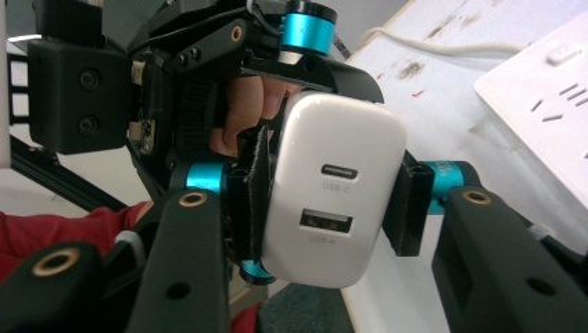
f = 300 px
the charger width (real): 3.5 centimetres.
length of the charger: 5.8 centimetres.
